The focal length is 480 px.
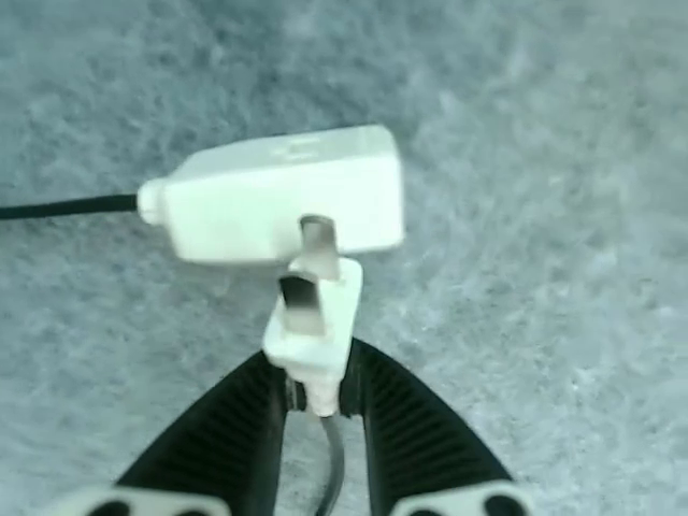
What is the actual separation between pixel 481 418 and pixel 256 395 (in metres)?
0.084

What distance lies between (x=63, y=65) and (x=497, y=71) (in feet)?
0.324

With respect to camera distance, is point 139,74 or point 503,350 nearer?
point 139,74

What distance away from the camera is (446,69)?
0.357 ft

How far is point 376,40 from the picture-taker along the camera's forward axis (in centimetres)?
10.6

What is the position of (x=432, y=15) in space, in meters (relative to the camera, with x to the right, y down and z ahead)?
(0.016, -0.052, 0.104)

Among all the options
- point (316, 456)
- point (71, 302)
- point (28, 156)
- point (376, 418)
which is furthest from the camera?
point (316, 456)

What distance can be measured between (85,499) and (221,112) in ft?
0.272

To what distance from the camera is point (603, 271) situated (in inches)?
5.14

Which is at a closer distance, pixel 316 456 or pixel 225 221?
pixel 225 221

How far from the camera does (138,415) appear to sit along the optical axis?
6.40 inches

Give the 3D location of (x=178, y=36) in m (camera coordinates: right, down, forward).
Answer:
(-0.039, -0.049, 0.108)

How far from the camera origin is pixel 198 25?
0.349ft

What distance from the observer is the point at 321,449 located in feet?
0.544

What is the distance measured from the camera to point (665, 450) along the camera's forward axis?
160mm

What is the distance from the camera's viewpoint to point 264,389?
0.344ft

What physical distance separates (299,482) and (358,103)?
13.3 cm
